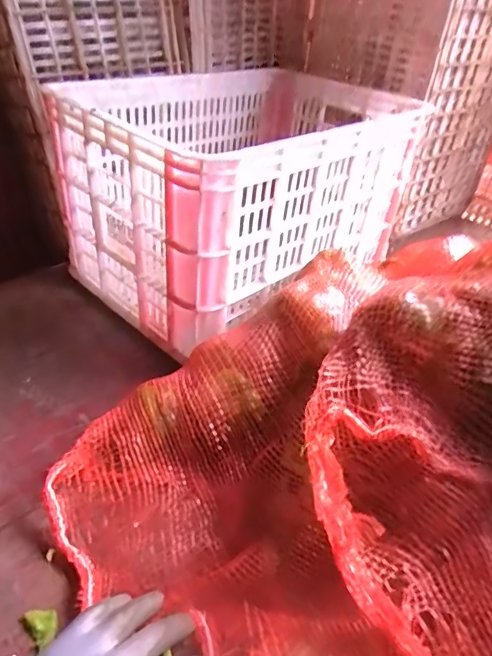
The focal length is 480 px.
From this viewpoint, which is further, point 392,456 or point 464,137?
point 464,137

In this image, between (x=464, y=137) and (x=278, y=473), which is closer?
(x=278, y=473)

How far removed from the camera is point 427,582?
372 mm

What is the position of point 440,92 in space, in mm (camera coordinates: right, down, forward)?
(347, -423, 859)

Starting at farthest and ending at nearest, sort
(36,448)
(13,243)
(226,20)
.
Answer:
(13,243) → (226,20) → (36,448)

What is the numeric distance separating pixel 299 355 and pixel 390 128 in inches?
15.41

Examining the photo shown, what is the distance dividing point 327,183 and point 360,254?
205 mm

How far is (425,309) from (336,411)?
5.44 inches

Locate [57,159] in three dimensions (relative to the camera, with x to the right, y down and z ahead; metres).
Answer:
(-0.265, -0.237, 0.677)

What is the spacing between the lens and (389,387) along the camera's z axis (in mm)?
438

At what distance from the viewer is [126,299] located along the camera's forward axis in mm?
744

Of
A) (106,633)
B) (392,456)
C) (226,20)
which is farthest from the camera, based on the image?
(226,20)

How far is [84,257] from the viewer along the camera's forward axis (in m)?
0.760

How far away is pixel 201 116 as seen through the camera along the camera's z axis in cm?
84.3

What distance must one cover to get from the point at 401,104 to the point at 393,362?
532 mm

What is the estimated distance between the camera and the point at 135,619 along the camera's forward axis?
0.386 meters

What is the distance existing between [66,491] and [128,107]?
566mm

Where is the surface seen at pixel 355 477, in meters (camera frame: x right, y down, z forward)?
(0.098, 0.133, 0.428)

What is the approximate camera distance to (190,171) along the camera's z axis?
505 millimetres

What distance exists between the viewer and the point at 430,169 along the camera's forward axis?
988 mm

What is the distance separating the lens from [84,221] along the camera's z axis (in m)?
0.706

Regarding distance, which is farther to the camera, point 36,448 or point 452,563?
point 36,448

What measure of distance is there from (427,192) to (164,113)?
22.74 inches
